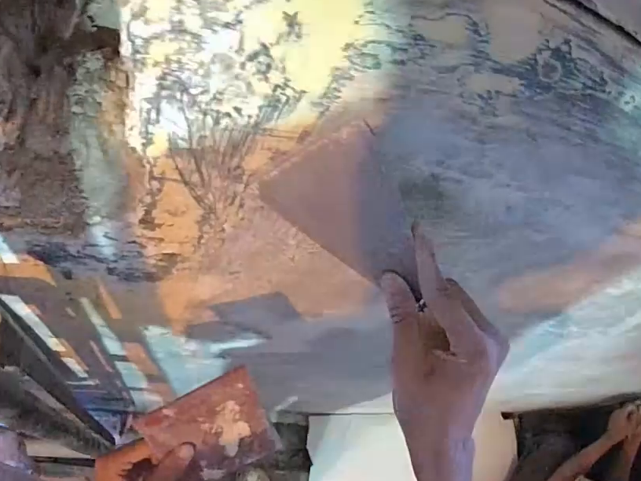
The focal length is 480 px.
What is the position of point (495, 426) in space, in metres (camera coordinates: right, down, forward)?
(0.637, 0.604, 1.519)

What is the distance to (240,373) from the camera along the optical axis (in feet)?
1.231

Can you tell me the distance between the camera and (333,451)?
1484 mm

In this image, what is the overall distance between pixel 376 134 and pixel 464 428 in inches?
7.71

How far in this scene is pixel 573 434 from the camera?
1.767 meters

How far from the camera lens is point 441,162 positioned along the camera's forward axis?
0.308 meters

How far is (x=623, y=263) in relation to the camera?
45.8cm

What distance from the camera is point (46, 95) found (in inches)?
10.45

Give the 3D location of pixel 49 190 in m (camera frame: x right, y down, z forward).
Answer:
(-0.192, -0.043, 0.310)

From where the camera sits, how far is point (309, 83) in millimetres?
234

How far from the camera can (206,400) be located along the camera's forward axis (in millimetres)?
366

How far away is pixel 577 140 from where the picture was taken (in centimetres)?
28.0

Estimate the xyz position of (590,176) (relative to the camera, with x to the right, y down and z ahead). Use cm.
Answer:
(20.3, -5.6, 31.9)
